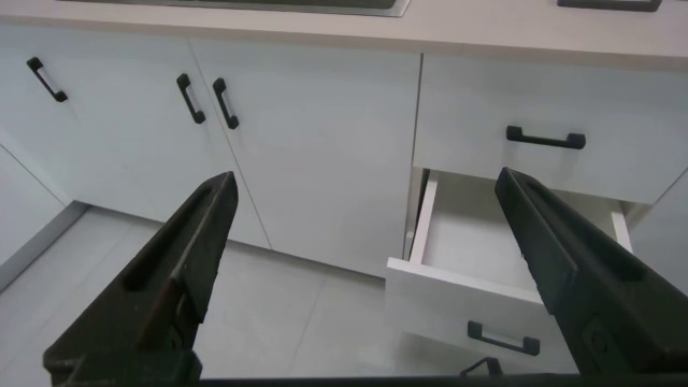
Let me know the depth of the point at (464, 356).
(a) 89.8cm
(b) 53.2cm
(a)
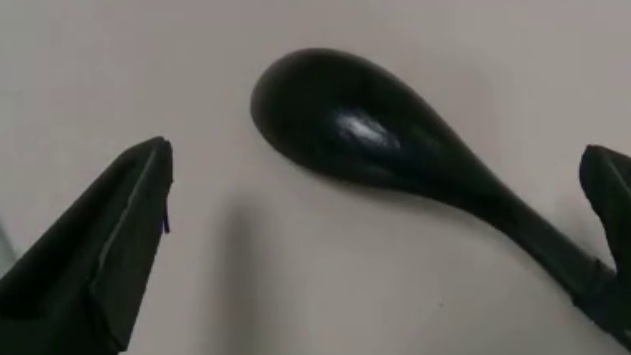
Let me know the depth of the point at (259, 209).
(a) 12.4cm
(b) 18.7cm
(b)
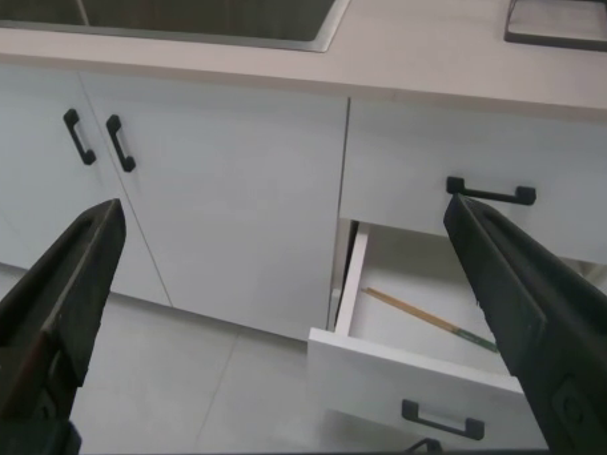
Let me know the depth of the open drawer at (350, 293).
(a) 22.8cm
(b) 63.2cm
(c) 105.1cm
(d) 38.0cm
(b)
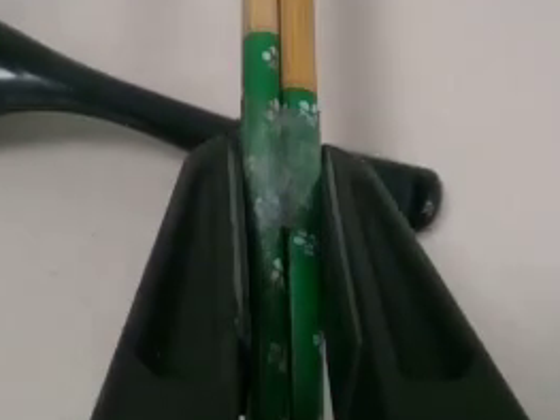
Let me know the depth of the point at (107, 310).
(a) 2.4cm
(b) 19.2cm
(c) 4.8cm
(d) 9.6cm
(b)
